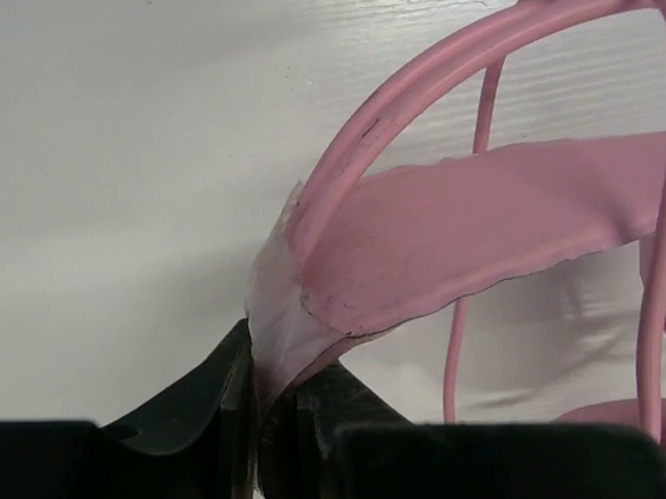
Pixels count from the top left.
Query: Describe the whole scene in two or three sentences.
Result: A dark gripper at the bottom of the view is pinching a pink object made of a broad, flat band and thin, curved rods. A pale, translucent piece of material covers the object near the gripper. Behind it is a plain, whitish surface with faint shadows.
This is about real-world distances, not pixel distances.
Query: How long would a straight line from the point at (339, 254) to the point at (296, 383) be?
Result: Somewhere around 2.7 centimetres.
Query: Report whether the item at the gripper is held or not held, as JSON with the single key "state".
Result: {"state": "held"}
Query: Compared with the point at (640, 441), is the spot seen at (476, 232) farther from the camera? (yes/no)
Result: Yes
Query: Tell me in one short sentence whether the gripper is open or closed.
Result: The gripper is closed on part of an object.
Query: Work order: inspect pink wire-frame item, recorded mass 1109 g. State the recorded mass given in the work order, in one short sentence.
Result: The recorded mass is 1109 g.
